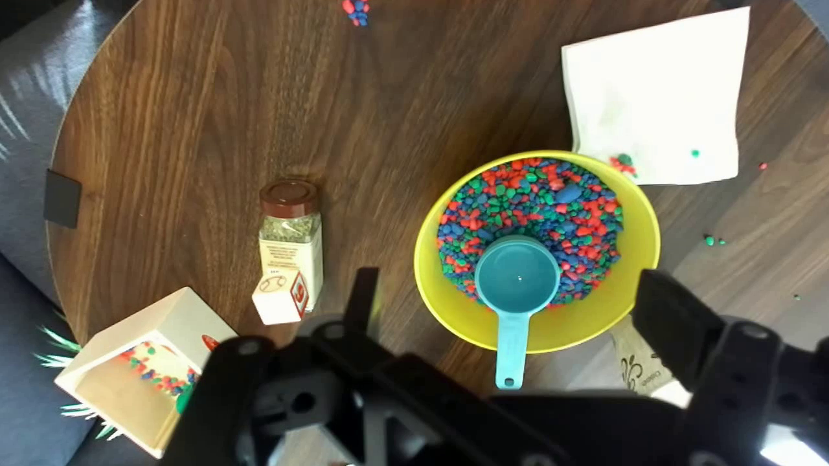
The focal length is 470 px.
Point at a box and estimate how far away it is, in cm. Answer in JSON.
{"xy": [188, 317], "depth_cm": 43.8}
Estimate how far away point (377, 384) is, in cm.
9.0
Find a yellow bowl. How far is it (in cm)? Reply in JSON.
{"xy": [638, 227], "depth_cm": 34.2}
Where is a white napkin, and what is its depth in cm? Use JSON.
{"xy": [658, 97], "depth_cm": 33.8}
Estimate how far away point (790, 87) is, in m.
0.339
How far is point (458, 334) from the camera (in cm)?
38.0
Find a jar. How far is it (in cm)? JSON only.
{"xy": [291, 249], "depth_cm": 37.6}
